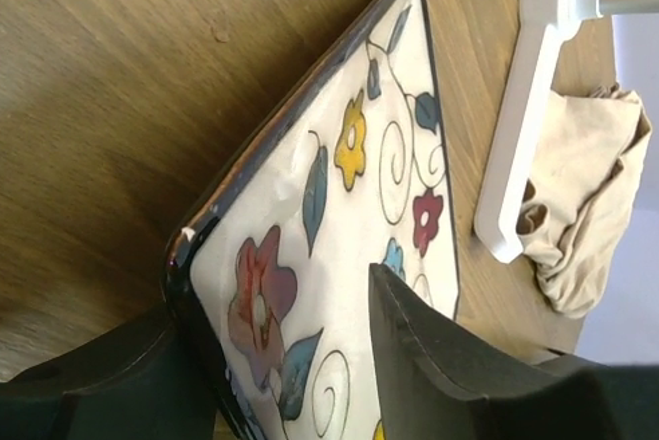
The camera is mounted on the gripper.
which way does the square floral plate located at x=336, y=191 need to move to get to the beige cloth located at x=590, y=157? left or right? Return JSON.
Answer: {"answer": "right"}
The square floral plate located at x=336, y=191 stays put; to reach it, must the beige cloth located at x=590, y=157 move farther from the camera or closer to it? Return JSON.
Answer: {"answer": "closer"}
